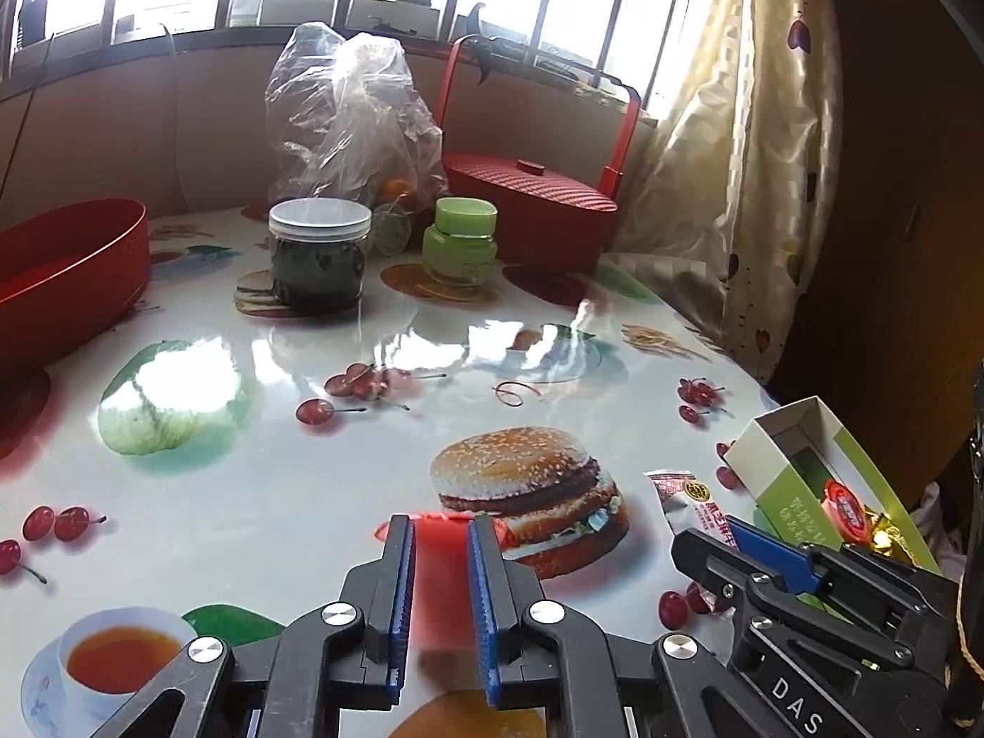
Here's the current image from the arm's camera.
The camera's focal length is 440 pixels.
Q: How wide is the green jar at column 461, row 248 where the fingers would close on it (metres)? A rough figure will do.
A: 0.06
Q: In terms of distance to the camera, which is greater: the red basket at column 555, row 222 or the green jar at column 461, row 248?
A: red basket
